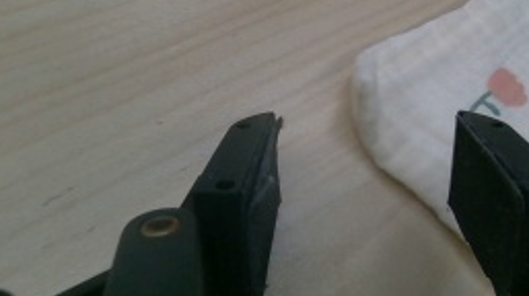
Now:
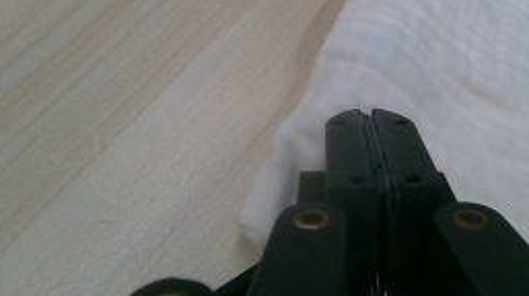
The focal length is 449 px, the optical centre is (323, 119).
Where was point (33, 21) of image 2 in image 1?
out of view
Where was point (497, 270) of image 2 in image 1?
on the gripper
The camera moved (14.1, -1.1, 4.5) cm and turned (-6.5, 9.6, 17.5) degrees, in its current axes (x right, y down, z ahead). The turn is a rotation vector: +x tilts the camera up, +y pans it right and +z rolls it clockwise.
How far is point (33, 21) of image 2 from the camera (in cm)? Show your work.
Match in image 1: out of view, so can't triangulate
Depth ≈ 11.8 cm
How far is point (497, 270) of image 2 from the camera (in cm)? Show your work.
Match in image 1: it moves with the camera, so can't triangulate
Depth ≈ 5.8 cm
